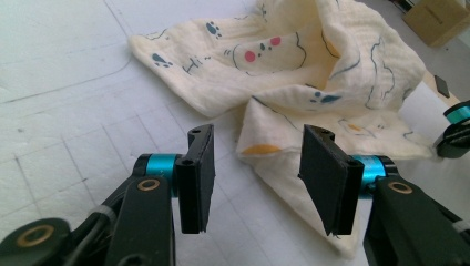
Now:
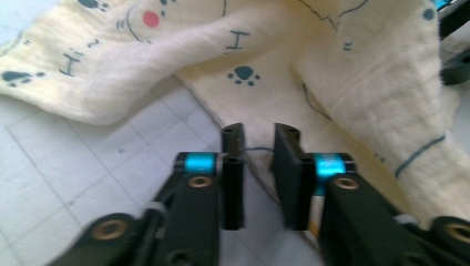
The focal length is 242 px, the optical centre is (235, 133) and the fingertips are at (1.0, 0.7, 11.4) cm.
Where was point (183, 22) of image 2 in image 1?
[270, 65]
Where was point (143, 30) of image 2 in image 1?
[242, 62]
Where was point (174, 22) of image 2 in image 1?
[264, 63]
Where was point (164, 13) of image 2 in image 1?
[260, 55]
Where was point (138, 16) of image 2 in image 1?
[241, 51]
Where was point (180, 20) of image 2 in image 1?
[268, 62]
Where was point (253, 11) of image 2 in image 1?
[318, 69]
